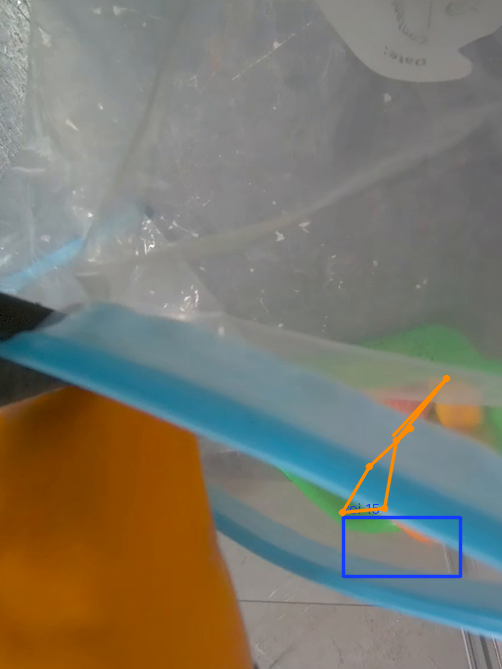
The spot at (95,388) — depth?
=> Around 0.079m.
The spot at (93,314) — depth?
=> Around 0.093m.
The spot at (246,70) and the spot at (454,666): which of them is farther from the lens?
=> The spot at (454,666).
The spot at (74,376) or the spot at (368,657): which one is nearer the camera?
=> The spot at (74,376).
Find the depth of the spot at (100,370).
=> Around 0.080m.
